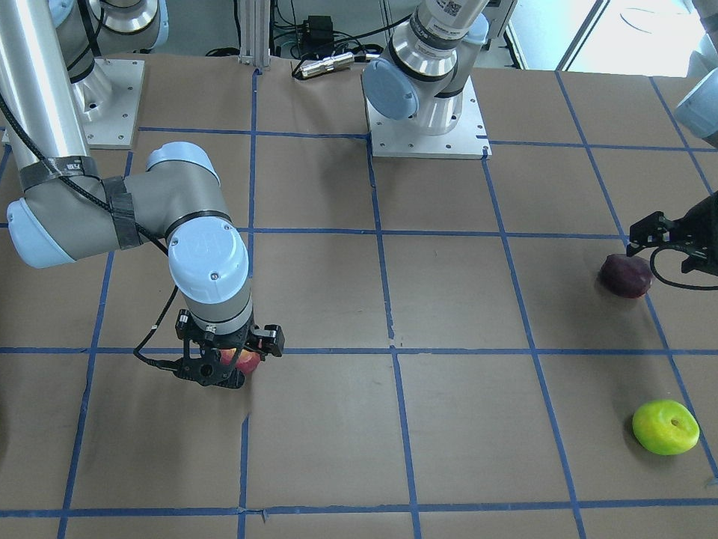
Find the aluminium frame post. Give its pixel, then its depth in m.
(254, 14), 1.086 m
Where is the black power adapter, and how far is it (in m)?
(319, 33), 2.229 m
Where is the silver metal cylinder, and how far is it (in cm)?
(342, 61), 121.2 cm
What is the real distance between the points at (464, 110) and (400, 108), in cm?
29.5
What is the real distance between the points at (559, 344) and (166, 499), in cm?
67.6
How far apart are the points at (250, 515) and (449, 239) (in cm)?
59.5
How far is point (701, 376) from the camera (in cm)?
86.7
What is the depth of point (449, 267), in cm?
95.1
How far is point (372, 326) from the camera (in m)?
0.88
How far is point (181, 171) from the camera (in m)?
0.56
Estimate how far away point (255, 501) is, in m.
0.74
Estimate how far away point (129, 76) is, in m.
1.14
